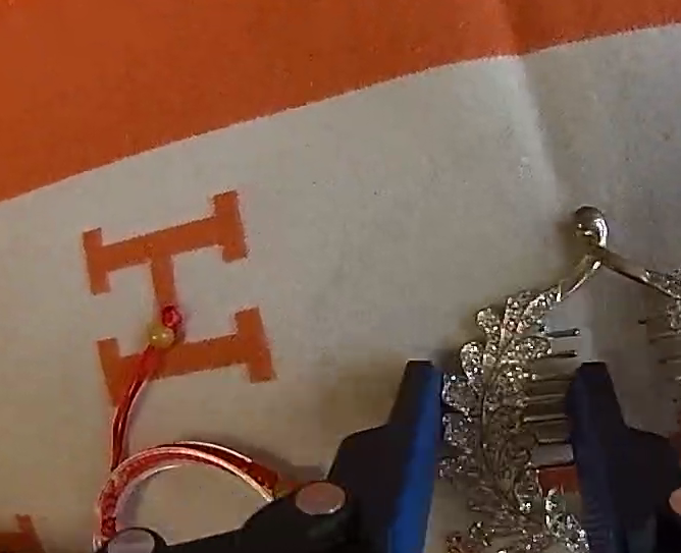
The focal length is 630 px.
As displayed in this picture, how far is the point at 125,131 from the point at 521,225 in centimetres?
10.1

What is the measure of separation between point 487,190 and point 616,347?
4.3 cm

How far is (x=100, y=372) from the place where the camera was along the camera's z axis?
14.9 cm

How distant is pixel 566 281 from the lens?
12.4 cm

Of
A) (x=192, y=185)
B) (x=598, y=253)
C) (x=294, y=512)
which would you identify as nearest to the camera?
(x=294, y=512)

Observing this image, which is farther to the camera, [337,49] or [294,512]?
[337,49]

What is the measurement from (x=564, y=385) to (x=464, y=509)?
0.112 feet

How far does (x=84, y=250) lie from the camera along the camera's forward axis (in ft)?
0.501

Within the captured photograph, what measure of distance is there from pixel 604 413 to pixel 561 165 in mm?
57

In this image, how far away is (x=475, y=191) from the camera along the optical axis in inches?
5.14

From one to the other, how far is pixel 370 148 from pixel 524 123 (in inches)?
1.35

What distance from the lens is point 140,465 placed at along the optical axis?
5.58 inches

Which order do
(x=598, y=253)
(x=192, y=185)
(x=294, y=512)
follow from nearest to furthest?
(x=294, y=512) → (x=598, y=253) → (x=192, y=185)

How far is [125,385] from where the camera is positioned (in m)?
0.146

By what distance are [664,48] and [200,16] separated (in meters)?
0.116

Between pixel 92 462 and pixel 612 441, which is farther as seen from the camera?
pixel 92 462

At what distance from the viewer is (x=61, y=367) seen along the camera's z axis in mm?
152

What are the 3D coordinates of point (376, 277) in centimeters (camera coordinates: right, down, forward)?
(0.8, 0.0, 13.4)

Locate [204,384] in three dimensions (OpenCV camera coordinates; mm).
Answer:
(-32, 25, 142)

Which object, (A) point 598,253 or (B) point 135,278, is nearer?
(A) point 598,253

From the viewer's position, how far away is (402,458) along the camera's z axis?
0.091 m

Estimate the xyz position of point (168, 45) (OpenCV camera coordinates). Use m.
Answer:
(-0.047, -0.058, 0.153)

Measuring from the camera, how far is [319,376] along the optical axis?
135 millimetres
